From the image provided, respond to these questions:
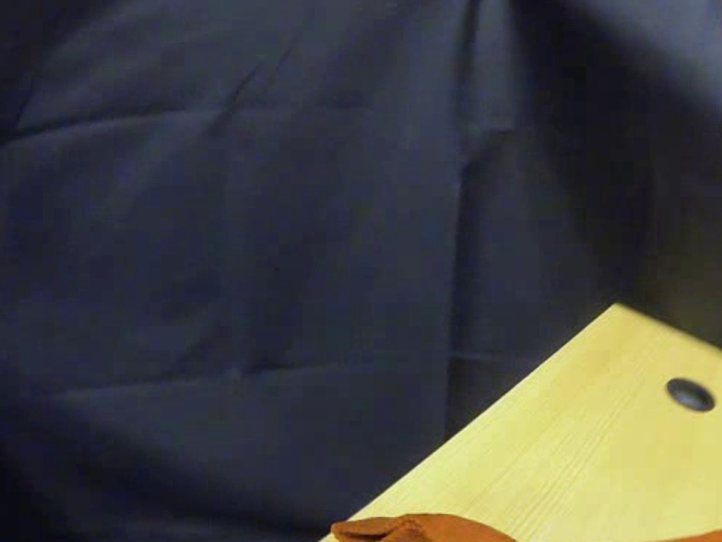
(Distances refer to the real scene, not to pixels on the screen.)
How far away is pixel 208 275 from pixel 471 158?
0.381 m

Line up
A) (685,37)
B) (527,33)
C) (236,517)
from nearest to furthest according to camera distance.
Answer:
(685,37) < (527,33) < (236,517)

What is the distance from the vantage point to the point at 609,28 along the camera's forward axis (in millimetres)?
462

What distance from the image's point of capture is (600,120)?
1.672ft

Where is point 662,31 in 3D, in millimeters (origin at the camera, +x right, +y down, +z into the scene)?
(300, -349, 414)

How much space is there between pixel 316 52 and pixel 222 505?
2.382 feet

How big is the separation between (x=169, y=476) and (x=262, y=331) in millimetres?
297

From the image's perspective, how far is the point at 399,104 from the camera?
0.577 meters

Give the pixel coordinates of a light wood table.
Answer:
(569, 452)

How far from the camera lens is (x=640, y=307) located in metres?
0.523

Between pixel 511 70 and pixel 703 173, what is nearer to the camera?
pixel 703 173

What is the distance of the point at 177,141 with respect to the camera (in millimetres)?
493

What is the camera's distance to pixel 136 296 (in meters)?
0.541

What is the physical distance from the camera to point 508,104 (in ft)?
1.932

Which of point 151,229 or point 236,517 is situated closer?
point 151,229

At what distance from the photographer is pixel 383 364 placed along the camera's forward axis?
27.63 inches

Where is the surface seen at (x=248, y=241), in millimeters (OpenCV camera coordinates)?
(-140, -45, 576)

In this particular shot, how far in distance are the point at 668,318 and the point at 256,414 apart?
588 mm
